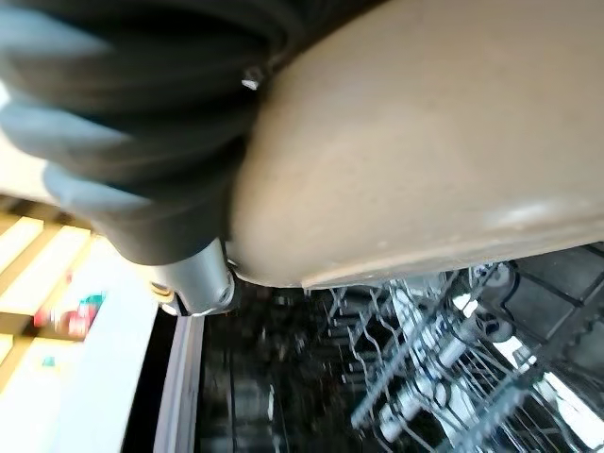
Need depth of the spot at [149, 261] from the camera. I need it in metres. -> I'd say 0.069 metres.
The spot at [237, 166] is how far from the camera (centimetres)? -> Roughly 6.5 centimetres from the viewpoint.
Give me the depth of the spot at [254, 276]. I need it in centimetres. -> Around 9.1 centimetres.
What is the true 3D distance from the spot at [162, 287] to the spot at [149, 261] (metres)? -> Straight line: 0.013 metres.
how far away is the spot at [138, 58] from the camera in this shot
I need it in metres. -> 0.039 metres from the camera.
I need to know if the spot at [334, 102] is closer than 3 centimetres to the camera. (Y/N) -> N
